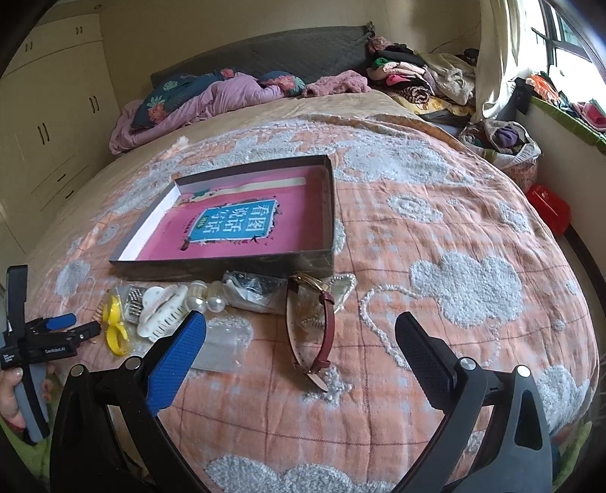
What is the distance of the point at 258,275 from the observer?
0.21 m

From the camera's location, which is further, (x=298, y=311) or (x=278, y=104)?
(x=278, y=104)

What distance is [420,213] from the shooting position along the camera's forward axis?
0.28 meters

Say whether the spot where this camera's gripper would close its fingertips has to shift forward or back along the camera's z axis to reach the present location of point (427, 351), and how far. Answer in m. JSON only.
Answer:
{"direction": "back", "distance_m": 0.054}

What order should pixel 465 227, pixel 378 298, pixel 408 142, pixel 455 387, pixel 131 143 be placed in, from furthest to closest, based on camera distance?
pixel 131 143 → pixel 408 142 → pixel 465 227 → pixel 378 298 → pixel 455 387

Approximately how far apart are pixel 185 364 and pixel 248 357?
0.352 ft

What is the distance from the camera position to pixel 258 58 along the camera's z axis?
1489 millimetres

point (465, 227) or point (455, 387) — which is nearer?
point (455, 387)

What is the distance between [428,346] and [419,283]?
147mm

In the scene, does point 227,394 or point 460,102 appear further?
point 460,102

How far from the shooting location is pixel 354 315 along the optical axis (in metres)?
0.20

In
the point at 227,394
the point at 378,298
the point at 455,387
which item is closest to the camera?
the point at 455,387

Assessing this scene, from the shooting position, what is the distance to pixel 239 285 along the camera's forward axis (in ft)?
0.67

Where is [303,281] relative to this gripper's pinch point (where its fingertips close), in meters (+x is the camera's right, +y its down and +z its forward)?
(0.001, -0.010, 0.065)

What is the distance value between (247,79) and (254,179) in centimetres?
136.2

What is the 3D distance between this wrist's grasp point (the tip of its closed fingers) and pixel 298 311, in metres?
0.07

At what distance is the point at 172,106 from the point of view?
45.92 inches

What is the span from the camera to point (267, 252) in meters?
0.27

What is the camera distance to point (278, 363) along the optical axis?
0.18m

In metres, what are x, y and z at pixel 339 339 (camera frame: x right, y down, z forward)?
(0.033, 0.076, 0.184)

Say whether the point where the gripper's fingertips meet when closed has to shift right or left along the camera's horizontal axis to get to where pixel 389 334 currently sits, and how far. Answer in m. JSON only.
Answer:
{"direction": "right", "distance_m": 0.073}

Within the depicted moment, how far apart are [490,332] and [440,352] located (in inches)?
6.05

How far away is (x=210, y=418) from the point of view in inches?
5.59

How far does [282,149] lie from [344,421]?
0.53m

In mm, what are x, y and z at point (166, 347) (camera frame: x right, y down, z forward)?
(-54, 40, 77)

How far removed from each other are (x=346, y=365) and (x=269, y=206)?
0.24 meters

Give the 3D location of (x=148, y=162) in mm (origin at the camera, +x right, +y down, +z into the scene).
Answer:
(-602, -342, 726)
